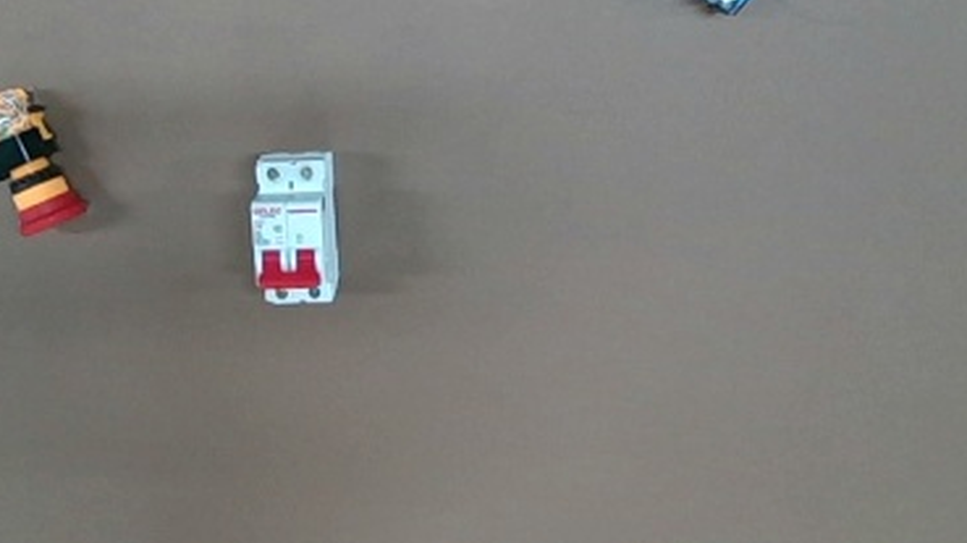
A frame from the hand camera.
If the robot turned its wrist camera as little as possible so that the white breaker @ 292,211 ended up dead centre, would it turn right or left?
left
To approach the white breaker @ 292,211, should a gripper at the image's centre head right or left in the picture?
left
